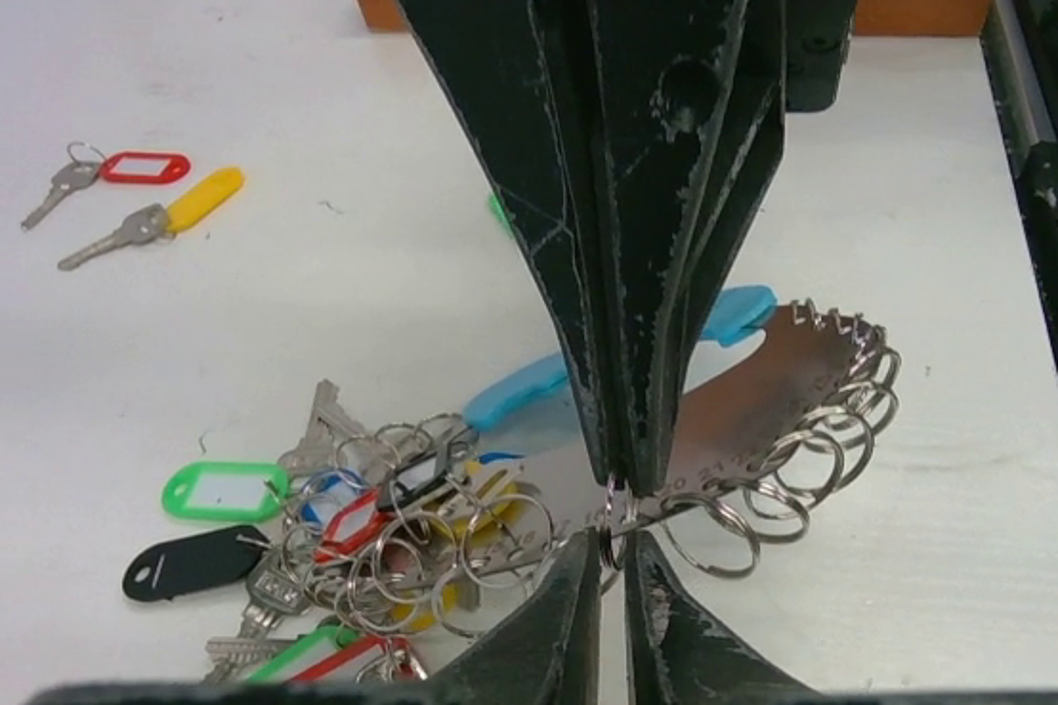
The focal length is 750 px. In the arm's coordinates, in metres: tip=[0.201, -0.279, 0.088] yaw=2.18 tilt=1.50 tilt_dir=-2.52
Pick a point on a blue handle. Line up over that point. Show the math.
Blue handle: at (541, 383)
Spot straight below the gripper: (649, 674)
Gap right in the image ≈ -0.035 m
Gap up in the image ≈ 0.102 m
Image right, in the arm's axes = (cos(yaw), sin(yaw)) = (cos(2.18), sin(2.18)) = (-0.572, 0.820)
Image up, in the arm's axes = (-sin(yaw), cos(yaw)) = (-0.820, -0.572)
Move = gap right · image right + gap up · image up = -0.035 · (-0.572, 0.820) + 0.102 · (-0.820, -0.572) = (-0.064, -0.087) m
Goal = tip + move = (0.201, -0.279) + (-0.064, -0.087) = (0.137, -0.366) m
Distance to move = √((-0.064)² + (-0.087)²) = 0.108 m
Lined up before the move (within 0.02 m)? 0.108 ≥ 0.02, so no
